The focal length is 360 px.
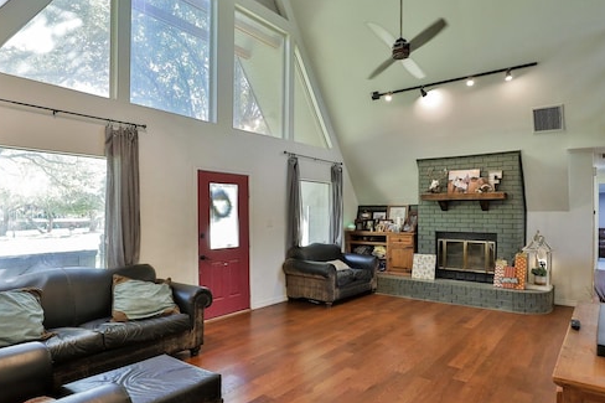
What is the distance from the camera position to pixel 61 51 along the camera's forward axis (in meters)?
3.76

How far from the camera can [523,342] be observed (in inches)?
150

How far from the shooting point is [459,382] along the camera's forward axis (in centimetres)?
290

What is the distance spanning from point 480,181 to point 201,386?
5430mm

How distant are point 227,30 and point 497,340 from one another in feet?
17.1

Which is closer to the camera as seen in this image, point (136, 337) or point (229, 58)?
point (136, 337)

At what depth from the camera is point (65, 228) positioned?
3760 millimetres

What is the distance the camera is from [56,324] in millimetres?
3289

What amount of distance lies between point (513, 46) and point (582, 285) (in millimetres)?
3713

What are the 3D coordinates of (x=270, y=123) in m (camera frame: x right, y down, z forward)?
(-0.49, -1.26, 5.95)

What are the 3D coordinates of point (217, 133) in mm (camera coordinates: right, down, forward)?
(-1128, -912, 4996)

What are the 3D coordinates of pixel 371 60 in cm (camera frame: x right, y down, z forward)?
(108, -219, 566)

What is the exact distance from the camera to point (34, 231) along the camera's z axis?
11.7ft

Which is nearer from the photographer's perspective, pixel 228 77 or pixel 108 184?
pixel 108 184

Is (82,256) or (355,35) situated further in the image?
(355,35)

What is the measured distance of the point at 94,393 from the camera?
150 cm

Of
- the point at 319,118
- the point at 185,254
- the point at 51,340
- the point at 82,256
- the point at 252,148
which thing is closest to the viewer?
the point at 51,340

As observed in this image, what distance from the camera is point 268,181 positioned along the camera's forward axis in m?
5.66

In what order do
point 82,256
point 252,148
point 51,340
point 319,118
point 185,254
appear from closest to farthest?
1. point 51,340
2. point 82,256
3. point 185,254
4. point 252,148
5. point 319,118

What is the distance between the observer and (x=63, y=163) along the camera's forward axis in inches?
148

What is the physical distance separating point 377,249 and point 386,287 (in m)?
1.00

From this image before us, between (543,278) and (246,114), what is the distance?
5.22 meters

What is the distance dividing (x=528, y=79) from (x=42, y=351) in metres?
5.83
